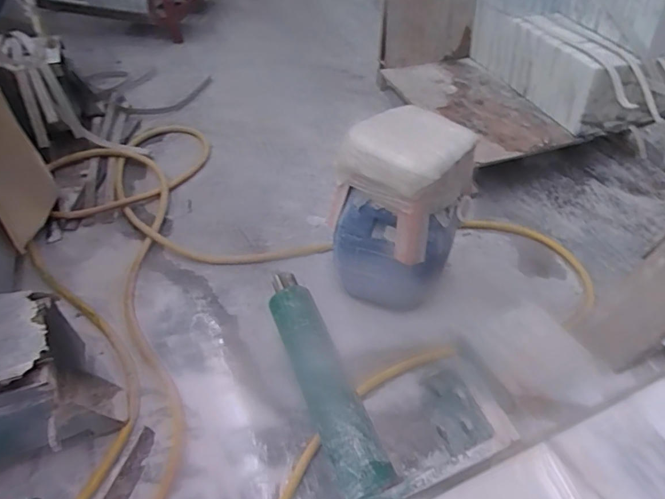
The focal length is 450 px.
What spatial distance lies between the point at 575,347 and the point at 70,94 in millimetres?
2468

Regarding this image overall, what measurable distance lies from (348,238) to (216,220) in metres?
0.741

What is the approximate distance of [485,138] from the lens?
1.975 m

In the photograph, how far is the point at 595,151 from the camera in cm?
225.8

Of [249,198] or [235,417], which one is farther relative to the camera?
[249,198]

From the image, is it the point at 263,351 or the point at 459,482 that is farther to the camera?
the point at 263,351

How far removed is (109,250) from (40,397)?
2.448 ft

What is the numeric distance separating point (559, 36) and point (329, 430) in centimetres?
203.9

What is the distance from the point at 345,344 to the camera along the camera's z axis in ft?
5.907

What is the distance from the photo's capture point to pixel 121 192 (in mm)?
2020

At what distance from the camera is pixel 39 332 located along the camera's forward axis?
44.28 inches

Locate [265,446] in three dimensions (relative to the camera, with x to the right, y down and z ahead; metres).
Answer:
(-0.191, 0.576, 1.309)

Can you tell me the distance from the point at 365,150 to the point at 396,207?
7.01 inches

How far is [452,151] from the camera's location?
1.203 m

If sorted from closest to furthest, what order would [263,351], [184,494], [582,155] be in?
[184,494], [263,351], [582,155]

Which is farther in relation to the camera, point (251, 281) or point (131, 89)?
point (131, 89)

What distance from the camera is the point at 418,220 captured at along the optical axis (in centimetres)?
125.2

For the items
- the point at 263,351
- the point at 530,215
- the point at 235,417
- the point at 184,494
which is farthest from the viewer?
the point at 530,215

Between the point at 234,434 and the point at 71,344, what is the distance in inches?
20.30

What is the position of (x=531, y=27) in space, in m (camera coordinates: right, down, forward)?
(0.946, -1.047, 2.062)

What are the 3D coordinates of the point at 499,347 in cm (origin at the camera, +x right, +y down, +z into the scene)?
(45.0, 26.1, 115.7)

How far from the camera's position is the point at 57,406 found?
1123mm

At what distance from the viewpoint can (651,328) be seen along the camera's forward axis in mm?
1056
